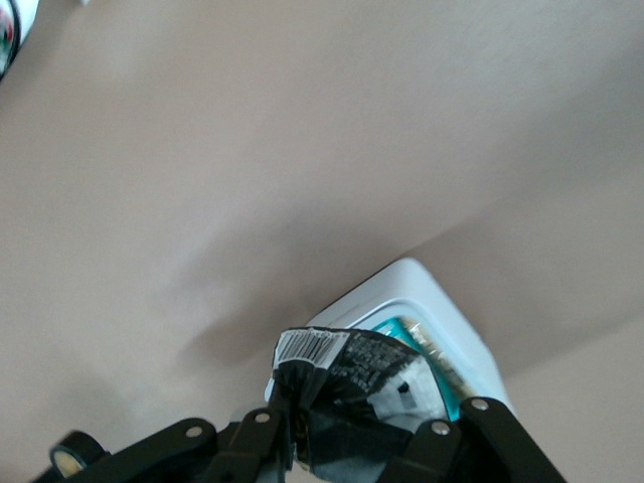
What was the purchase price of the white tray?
The photo cannot show that.
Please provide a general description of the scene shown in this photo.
The photo looks towards a plain, pale beige surface with soft shadows. Near the bottom, black gripper parts surround a shiny dark packet, with a white tray containing a teal item behind it. Part of another object is visible in the top left corner.
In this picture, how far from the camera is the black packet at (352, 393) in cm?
Around 12.3 centimeters.
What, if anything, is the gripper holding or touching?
The gripper is holding a shiny black packet with a barcode label.
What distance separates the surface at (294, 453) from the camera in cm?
Around 14.6 centimeters.
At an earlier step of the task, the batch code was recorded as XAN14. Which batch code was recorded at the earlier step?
XAN14
